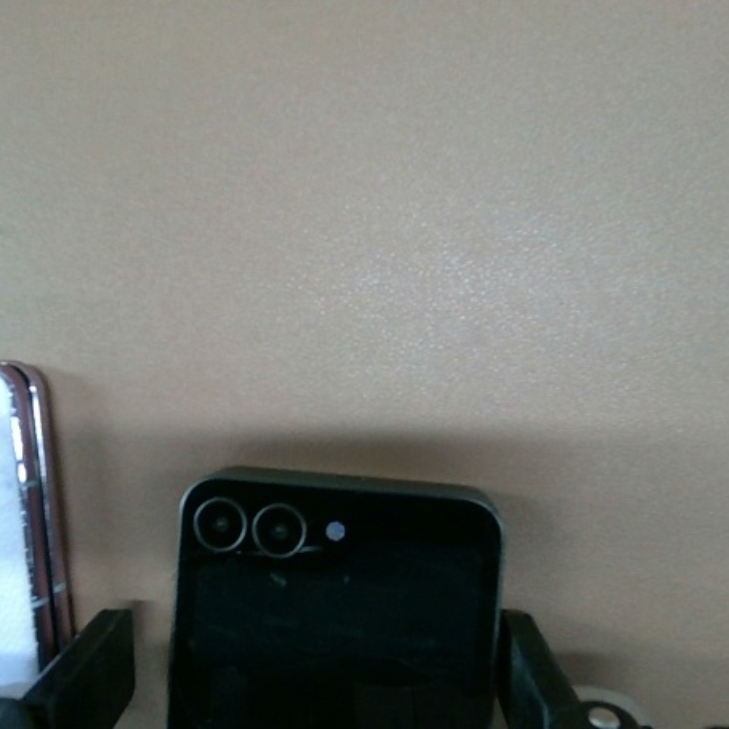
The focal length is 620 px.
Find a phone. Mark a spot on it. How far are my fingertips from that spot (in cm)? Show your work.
Where the fingertips would meet: at (317, 626), depth ≈ 16.4 cm
Phone: at (338, 596), depth ≈ 13.0 cm
Ahead = object depth - fingertip depth = 13.0 - 16.4 = -3.4 cm
Right of the fingertips ≈ 0.7 cm
Down from the fingertips ≈ -1.9 cm
Total distance = √(ahead² + right² + down²) = √((-3.4)² + 0.7² + (-1.9)²) = 4.0 cm
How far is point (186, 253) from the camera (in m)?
0.151
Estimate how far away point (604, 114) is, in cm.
14.2
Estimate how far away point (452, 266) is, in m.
0.145
